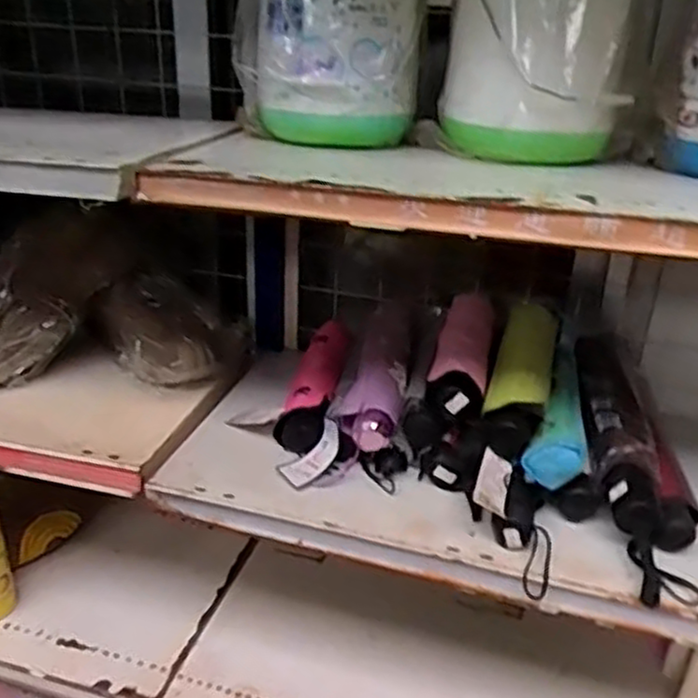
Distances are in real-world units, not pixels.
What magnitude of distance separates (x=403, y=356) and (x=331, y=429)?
121 millimetres

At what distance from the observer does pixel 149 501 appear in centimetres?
72.6

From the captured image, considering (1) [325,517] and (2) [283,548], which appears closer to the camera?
(1) [325,517]

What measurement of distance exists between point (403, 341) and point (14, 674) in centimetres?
58.8

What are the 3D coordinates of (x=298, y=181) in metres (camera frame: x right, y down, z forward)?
(-0.040, -0.131, 0.581)

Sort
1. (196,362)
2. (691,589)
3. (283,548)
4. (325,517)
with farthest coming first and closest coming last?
(283,548) > (196,362) > (325,517) > (691,589)

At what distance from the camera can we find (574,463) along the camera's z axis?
66.9 centimetres

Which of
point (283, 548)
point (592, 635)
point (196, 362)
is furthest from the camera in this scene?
point (283, 548)

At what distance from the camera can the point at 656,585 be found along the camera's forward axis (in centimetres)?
62.0

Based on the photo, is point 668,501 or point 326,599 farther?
point 326,599

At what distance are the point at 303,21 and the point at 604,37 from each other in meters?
0.270

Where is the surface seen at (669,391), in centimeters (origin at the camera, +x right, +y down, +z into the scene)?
(40.6, 5.4, 94.1)

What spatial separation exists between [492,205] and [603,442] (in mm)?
284

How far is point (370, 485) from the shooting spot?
728 mm

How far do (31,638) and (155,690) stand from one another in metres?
0.174

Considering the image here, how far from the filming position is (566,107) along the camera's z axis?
0.648m

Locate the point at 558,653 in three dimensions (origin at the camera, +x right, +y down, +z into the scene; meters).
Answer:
(0.263, 0.383, 0.934)

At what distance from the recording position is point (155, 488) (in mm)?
717

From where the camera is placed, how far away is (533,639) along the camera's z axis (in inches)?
37.46

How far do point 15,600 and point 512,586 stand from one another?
61.6 centimetres

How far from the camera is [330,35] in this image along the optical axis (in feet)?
2.248

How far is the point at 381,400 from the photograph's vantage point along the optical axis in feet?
2.395

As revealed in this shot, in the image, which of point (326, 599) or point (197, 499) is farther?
point (326, 599)
